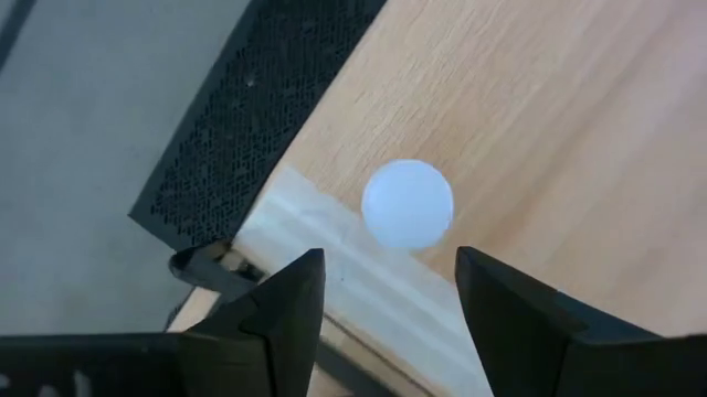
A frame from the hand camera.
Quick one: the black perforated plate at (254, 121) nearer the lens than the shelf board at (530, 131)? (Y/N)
N.
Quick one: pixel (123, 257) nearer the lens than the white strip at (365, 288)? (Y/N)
N.
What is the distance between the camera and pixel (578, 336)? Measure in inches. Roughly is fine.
2 inches.
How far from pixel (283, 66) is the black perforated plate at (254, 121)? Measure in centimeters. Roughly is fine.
12 centimeters.
